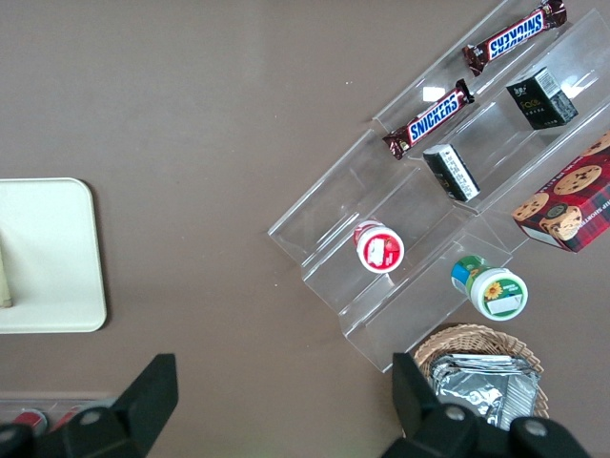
From the surface at (x=324, y=434), how far is the surface at (x=315, y=256)? In meters, please. Roughly is fine. 0.33 meters.
From the surface at (x=525, y=112), how far is the surface at (x=128, y=375)? In meters, please. Roughly is fine. 0.73 meters.
From the surface at (x=152, y=72), how far is the surface at (x=477, y=364)? In meters, please. Roughly is fine. 0.67 meters.
depth of the surface at (x=324, y=434)
In meters, please. Roughly is fine. 0.67 meters.
